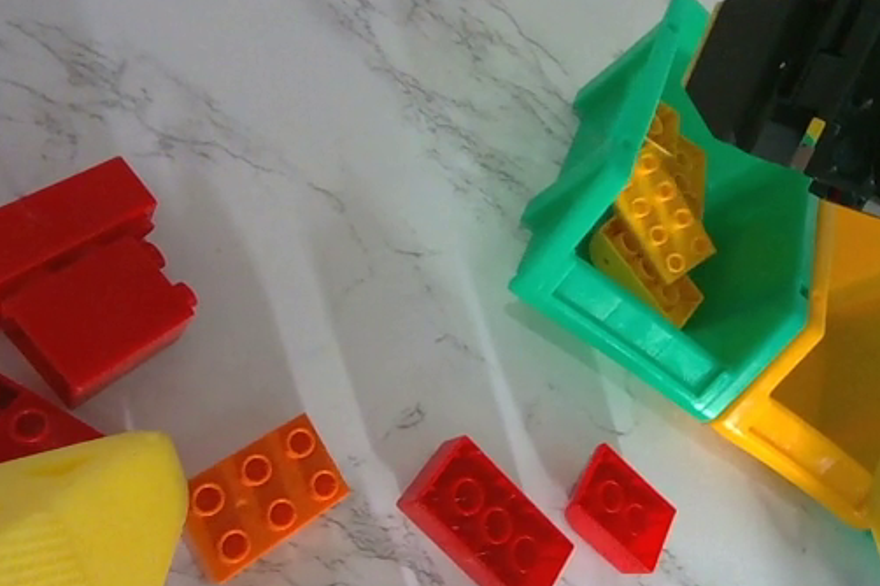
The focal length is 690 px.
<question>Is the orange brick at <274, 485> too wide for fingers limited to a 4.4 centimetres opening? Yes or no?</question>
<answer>no</answer>
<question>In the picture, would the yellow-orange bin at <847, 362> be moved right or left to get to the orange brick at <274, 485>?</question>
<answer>left</answer>
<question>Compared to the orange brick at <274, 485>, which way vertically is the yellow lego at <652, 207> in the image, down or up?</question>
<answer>up</answer>
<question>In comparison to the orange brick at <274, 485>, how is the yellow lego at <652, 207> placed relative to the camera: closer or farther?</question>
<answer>farther</answer>
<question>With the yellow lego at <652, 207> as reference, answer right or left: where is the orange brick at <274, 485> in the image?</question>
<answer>left</answer>
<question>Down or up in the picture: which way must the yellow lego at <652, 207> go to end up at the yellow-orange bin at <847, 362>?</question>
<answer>down</answer>
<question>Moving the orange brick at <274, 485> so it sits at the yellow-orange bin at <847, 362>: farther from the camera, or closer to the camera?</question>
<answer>farther</answer>
